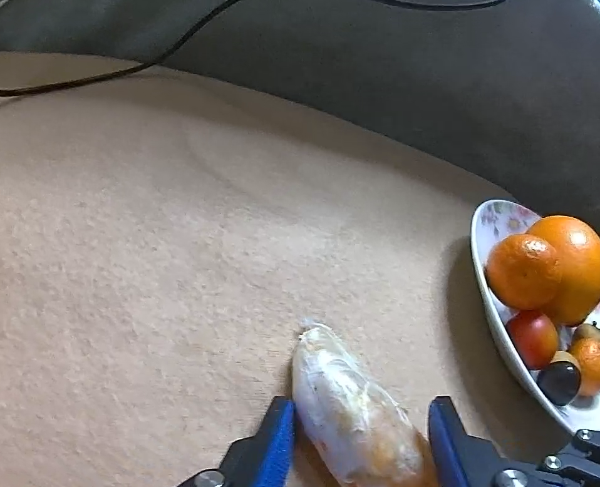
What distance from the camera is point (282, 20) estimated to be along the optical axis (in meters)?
0.199

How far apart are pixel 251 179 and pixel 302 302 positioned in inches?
2.57

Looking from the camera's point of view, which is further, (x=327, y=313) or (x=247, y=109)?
(x=247, y=109)

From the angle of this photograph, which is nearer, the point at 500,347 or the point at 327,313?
the point at 327,313

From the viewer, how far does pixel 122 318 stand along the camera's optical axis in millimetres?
116

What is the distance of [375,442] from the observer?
0.098 meters

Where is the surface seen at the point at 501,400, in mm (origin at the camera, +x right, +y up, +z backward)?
(101, -78, -163)

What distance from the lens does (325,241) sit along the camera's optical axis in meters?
0.176

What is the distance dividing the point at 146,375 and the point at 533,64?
0.956 feet

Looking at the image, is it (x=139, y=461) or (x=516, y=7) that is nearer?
(x=139, y=461)

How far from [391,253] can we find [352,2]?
0.148 metres

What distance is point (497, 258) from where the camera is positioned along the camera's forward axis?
0.178 metres

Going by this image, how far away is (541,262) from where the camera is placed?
0.541 feet

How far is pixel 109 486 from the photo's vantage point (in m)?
0.082

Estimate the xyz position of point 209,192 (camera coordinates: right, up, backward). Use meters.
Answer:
(-0.039, 0.023, -0.164)

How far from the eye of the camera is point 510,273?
0.561 ft

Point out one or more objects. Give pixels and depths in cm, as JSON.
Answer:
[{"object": "grey cushion", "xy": [309, 47], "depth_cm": 21.5}, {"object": "tan cloth", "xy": [90, 268], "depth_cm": 12.1}]
